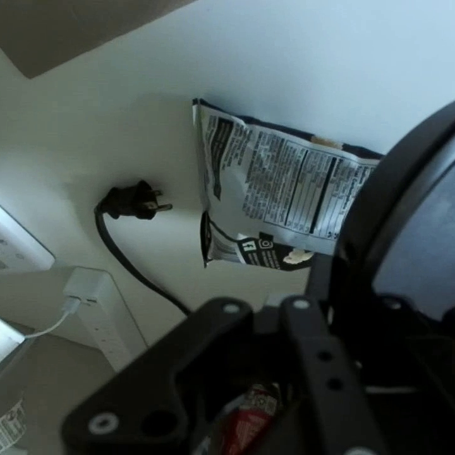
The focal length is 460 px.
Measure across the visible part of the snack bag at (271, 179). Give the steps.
True size: about 9.7 cm
Endpoints: (246, 264), (286, 132)
Size in the image = sqrt((286 - 246)^2 + (264 - 132)^2) = 138 px
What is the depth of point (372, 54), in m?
0.245
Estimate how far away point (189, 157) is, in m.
0.344
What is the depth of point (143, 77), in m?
0.298
